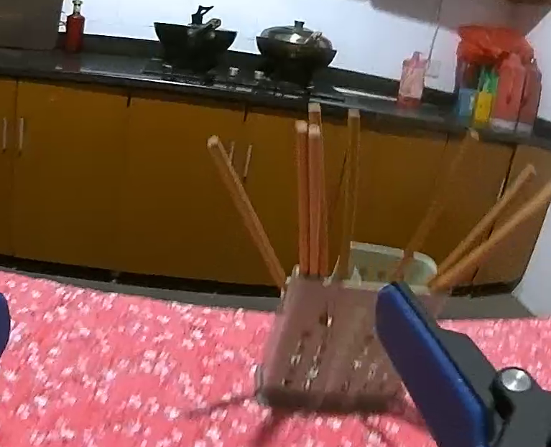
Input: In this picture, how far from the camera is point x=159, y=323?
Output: ~1.5 feet
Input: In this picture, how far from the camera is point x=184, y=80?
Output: ~4.5 feet
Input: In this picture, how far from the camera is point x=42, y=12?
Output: ~5.1 feet
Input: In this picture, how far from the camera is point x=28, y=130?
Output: ~4.1 feet
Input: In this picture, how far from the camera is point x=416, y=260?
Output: ~1.3 feet
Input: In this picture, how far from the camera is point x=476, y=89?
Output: ~6.7 feet
